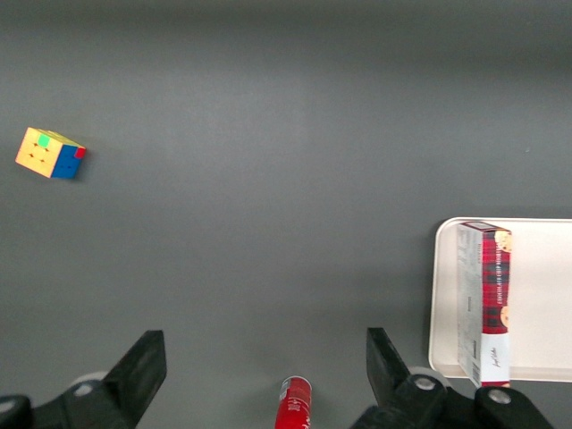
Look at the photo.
Taken left-right from the claw, the red bottle near 295,404 is located 2.4 cm to the right.
Per the wrist feed, pointing the jaws at the red bottle near 295,404 needs a move down.
